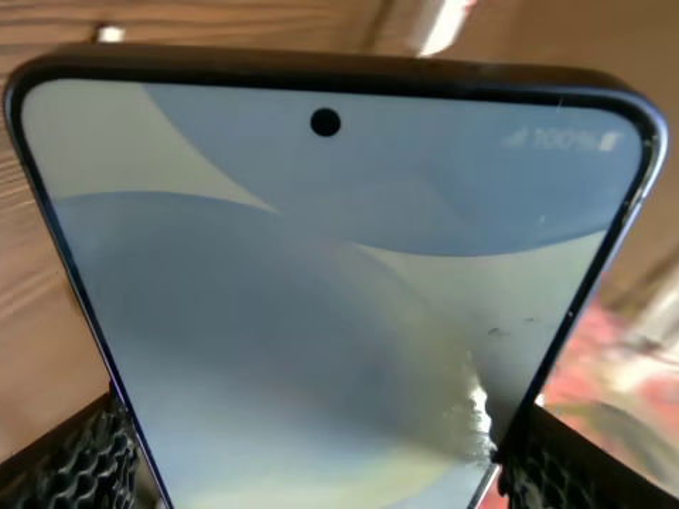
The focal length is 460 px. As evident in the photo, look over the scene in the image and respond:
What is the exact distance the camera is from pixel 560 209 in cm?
5.7

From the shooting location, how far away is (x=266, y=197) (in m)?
0.058

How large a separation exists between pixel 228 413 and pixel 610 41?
83.5 centimetres

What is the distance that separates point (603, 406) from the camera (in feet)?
3.339

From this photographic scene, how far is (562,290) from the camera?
65 millimetres

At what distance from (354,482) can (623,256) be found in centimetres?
89.7

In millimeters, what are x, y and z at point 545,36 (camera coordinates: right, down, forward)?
(332, -353, 745)

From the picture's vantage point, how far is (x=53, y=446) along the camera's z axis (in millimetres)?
66

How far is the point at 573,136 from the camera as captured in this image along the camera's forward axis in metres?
0.052

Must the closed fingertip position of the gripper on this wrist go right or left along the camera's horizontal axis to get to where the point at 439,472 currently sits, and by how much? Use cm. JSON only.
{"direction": "right", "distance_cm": 2.3}

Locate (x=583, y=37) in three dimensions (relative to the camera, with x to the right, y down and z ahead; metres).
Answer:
(0.380, -0.339, 0.719)

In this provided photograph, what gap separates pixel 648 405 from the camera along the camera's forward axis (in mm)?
953

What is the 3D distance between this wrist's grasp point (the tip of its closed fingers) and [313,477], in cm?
1.3

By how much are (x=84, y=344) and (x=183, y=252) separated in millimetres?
318

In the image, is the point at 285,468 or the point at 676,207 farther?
the point at 676,207

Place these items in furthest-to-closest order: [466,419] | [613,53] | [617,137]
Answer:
[613,53] → [466,419] → [617,137]

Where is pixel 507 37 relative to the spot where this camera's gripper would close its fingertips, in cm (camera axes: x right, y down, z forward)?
(27.6, -38.8, 65.7)

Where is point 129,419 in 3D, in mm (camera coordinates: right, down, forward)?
(-38, 30, 81)

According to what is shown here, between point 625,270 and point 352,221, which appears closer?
point 352,221

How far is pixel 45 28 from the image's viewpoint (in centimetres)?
17.5

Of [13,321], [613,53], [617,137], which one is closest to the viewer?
[617,137]

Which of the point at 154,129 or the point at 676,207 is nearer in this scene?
the point at 154,129

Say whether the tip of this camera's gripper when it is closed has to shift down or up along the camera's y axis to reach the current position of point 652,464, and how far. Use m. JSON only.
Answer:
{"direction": "down", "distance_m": 0.430}

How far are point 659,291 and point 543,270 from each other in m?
0.945

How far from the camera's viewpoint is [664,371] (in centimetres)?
90.5

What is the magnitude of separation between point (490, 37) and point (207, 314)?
28.62 inches

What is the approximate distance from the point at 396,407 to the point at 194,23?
22.4 centimetres
